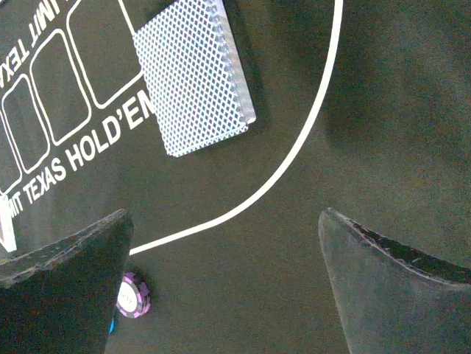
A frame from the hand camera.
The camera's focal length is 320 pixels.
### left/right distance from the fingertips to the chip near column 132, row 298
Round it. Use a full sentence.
Lining my fingers up with the chip near column 132, row 298 takes a sideways move of 8 cm left.

